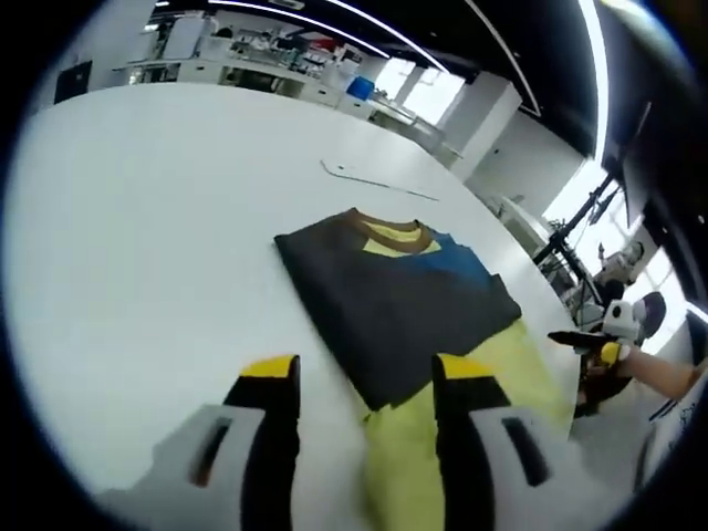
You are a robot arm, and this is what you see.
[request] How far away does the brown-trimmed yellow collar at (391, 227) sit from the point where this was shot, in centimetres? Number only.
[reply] 30.9
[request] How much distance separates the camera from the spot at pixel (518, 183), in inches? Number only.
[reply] 153.9
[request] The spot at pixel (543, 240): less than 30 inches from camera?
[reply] No
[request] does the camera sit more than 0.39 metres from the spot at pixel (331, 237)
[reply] No
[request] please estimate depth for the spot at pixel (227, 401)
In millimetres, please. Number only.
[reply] 64
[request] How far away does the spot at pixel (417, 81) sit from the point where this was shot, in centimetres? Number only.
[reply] 489.2
